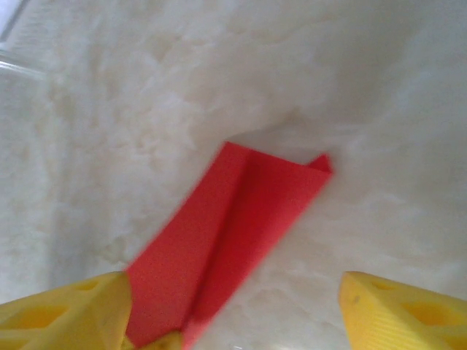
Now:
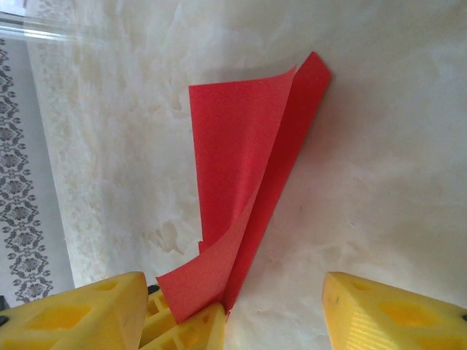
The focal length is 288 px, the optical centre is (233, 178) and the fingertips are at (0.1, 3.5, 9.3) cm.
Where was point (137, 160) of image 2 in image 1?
[98, 185]
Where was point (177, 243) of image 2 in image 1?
[124, 254]
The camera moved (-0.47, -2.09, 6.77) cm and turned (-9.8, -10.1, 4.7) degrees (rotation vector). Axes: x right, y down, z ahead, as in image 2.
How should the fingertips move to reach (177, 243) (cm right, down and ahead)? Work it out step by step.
Same point in image 1: (124, 254)
Lens distortion: small
Without the rotation = (124, 254) rotated by (9.8, 10.1, -4.7) degrees = (185, 207)
Shift in y = 207 − 243 = -36 px
Pixels from centre = 207 − 178 = 29 px
Depth = (focal length × move down − pixels from centre × move ahead) ÷ shift = (288 × (-2.09) − 29 × 6.77) ÷ (-36) = (-601.92 − 196.33) ÷ (-36) = -798.25 ÷ (-36) = 22.2 cm
Right of the camera = (x − centre x) × depth ÷ focal length = (177 − 233) × 22.2 ÷ 288 = -4.3 cm
Down from the camera = (y − centre y) × depth ÷ focal length = (243 − 178) × 22.2 ÷ 288 = 5.0 cm
Offset = (right, down, depth) − fingertips = (-4.3, 5.0, 22.2) − (0.1, 3.5, 9.3) = (-4.4, 1.5, 12.9) cm
Between the fingers? no
